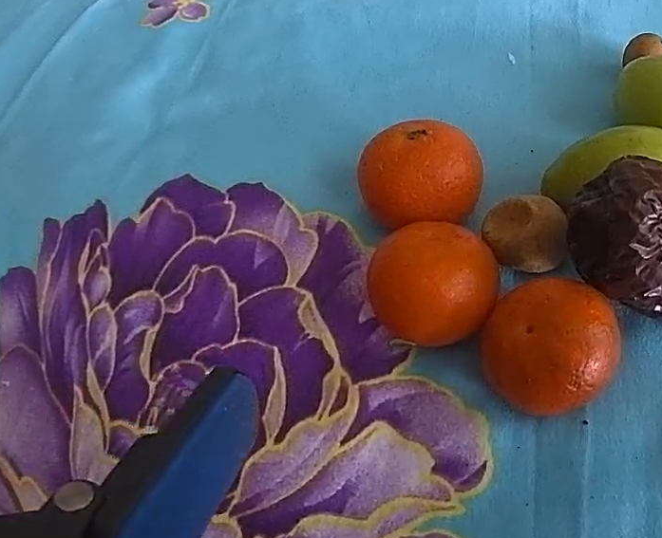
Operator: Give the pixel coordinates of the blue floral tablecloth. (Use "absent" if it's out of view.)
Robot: (294, 27)
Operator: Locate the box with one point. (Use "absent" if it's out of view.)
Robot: absent
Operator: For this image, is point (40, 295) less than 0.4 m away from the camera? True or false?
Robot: true
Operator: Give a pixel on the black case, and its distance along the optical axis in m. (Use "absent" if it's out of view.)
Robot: absent
